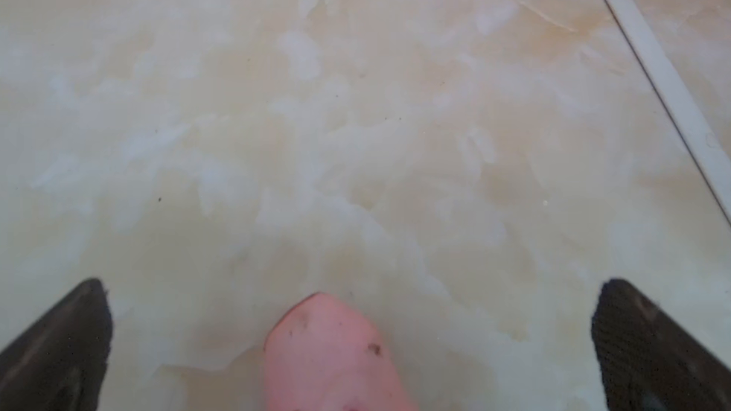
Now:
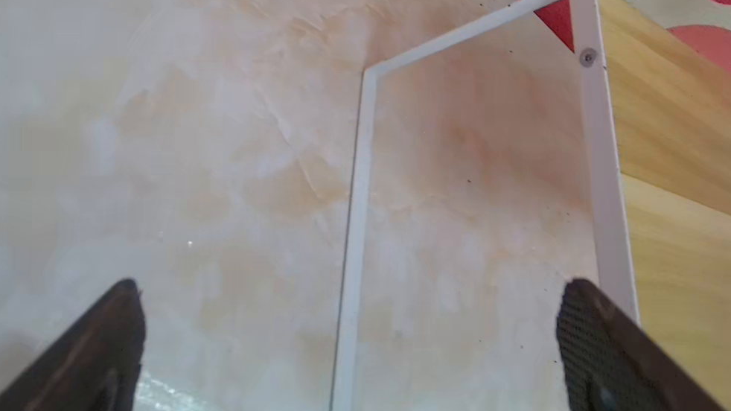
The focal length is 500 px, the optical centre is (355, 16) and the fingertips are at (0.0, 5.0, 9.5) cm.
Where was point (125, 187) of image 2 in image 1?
[337, 80]
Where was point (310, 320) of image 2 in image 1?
[643, 159]
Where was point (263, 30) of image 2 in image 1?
out of view
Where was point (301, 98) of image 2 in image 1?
out of view
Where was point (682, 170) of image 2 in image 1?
out of view
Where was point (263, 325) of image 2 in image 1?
[578, 179]
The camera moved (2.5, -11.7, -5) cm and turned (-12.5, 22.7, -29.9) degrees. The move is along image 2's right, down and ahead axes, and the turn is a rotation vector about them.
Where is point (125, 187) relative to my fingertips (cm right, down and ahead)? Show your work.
In image 1: (337, 80)
Lens distortion: small
Without the rotation = (337, 80) rotated by (12.5, -22.7, 29.9) degrees = (129, -100)
Shift in y = -100 - 187 = -287 px
Pixels from centre = -100 - 16 = -116 px
Depth = (focal length * move down - pixels from centre * move ahead) / shift = (500 * (-11.7) - (-116) * (-5)) / (-287) = (-5850 - 580) / (-287) = -6430 / (-287) = 22.4 cm
Right of the camera ~ -10.3 cm
Down from the camera ~ 7.1 cm
Offset = (right, down, depth) - fingertips = (-10.3, 7.1, 22.4) - (0.0, 5.0, 9.5) = (-10.3, 2.1, 12.9) cm
Is that point where the fingertips would close? no
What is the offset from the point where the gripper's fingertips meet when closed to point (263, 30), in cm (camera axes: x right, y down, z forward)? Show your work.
In image 1: out of view, so can't triangulate
Estimated depth ~ 30.0 cm
Right of the camera = (x - centre x) * depth / focal length = (263 - 355) * 30.0 / 500 = -5.5 cm
Down from the camera = (y - centre y) * depth / focal length = (30 - 16) * 30.0 / 500 = 0.8 cm
Offset = (right, down, depth) - fingertips = (-5.5, 0.8, 30.0) - (0.0, 5.0, 9.5) = (-5.5, -4.2, 20.5) cm
Is that point where the fingertips would close? no
